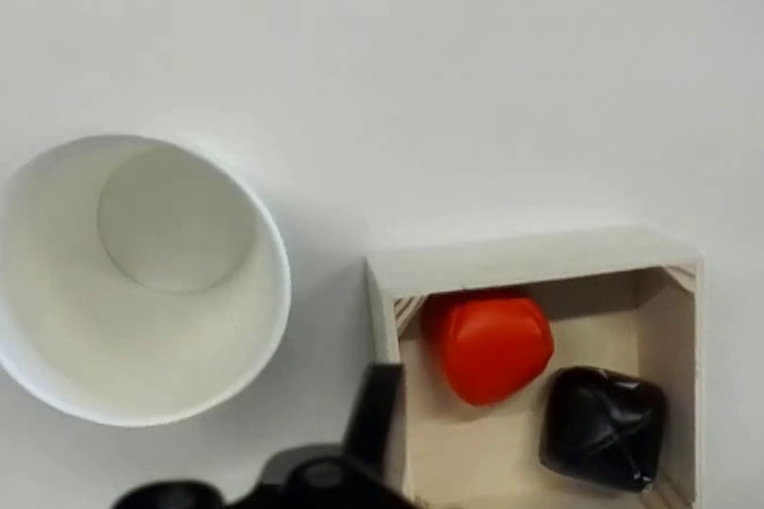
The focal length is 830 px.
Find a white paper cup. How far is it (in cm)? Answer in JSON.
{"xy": [128, 272], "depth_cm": 33.6}
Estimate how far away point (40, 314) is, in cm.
26.2
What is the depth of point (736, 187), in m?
0.39
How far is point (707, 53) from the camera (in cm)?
37.4
